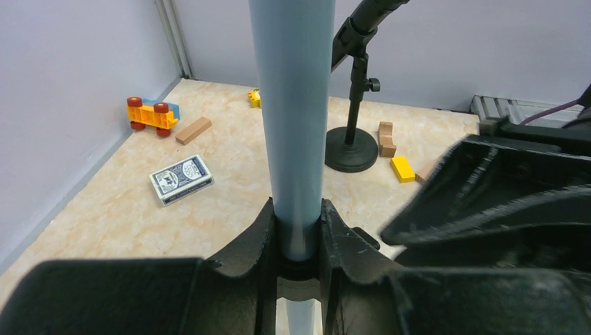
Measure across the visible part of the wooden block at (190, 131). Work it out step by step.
Actual size ≈ 7.8 cm
Edges: (177, 142), (208, 119)
Apparent size = √((208 − 177)² + (142 − 119)²) = 39 px
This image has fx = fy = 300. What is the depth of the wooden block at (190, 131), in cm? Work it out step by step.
Depth = focal length × actual size ÷ apparent size = 300 × 7.8 ÷ 39 = 60.0 cm
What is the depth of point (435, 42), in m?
0.62
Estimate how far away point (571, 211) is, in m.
0.13
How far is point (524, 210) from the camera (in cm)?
13.3
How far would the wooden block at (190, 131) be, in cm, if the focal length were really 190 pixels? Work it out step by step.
Depth = focal length × actual size ÷ apparent size = 190 × 7.8 ÷ 39 = 38.0 cm
